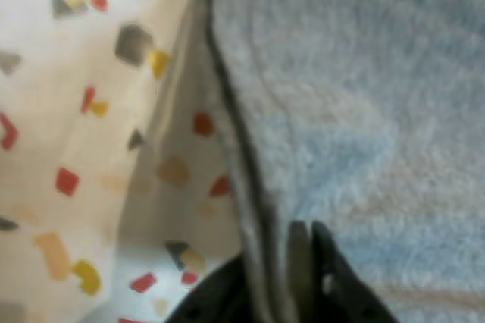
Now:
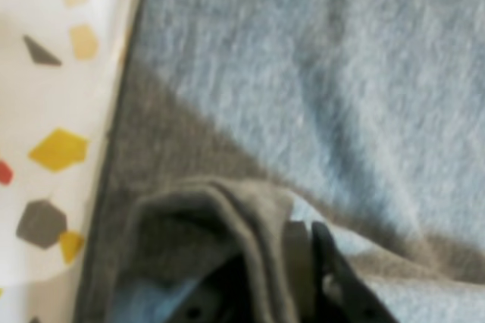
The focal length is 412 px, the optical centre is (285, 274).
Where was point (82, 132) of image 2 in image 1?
out of view
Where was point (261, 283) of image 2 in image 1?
on the gripper
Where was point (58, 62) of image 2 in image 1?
out of view
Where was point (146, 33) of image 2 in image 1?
out of view
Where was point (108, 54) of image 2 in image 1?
out of view
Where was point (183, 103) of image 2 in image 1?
out of view
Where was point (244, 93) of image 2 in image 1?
out of view
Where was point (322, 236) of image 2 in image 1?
on the gripper
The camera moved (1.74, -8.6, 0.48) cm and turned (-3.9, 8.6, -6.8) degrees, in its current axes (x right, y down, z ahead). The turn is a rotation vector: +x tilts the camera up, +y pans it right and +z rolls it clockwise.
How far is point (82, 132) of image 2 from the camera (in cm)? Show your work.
In image 1: out of view, so can't triangulate
Depth ≈ 12.4 cm
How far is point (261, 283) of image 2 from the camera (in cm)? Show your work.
In image 1: it moves with the camera, so can't triangulate
Depth ≈ 10.1 cm
